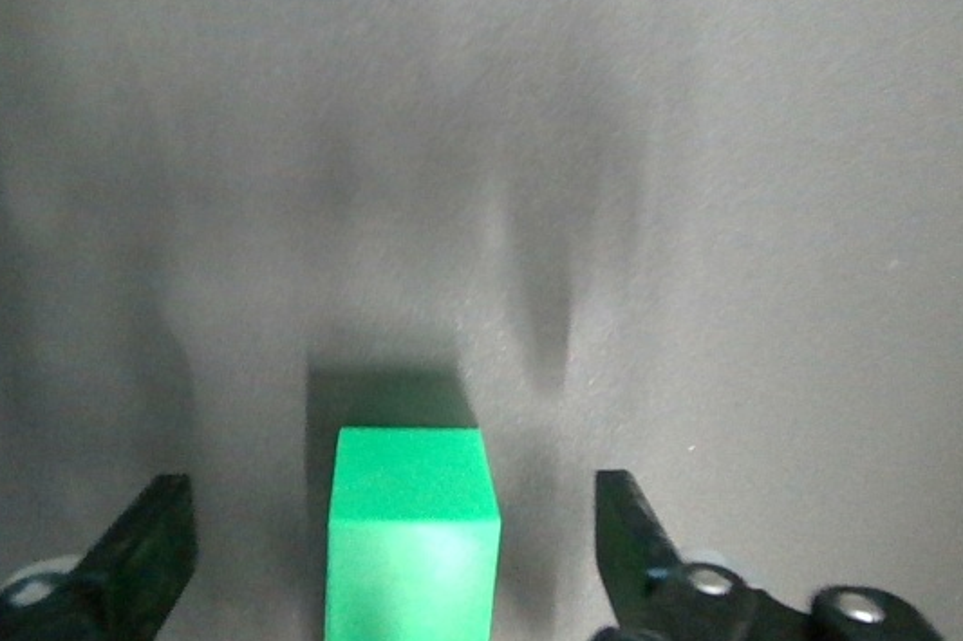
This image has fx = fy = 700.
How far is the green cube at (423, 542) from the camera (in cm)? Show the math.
True size ≈ 3.4 cm
Edges: (327, 542), (499, 542)
Size in the image = 499 − 327 = 172 px
Distance from the camera = focal length × true size / size in the image = 700 × 3.4 / 172 = 13.8 cm
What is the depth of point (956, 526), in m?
0.196
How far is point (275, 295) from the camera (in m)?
0.162
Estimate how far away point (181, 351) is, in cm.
16.5
